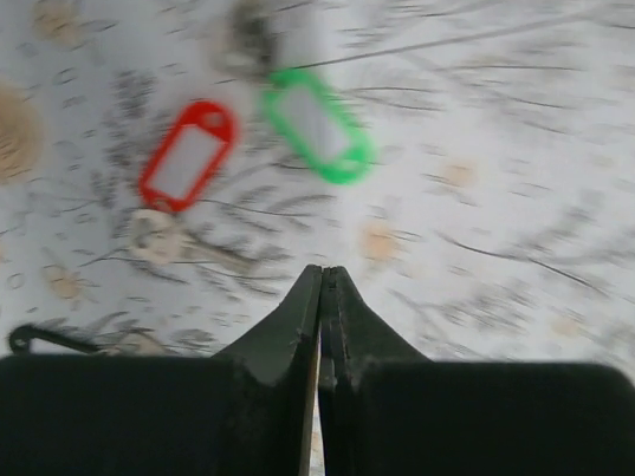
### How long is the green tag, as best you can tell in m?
0.048

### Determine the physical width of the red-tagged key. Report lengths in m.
0.022

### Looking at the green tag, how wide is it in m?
0.024

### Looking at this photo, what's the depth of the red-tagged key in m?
0.172

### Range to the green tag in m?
0.164

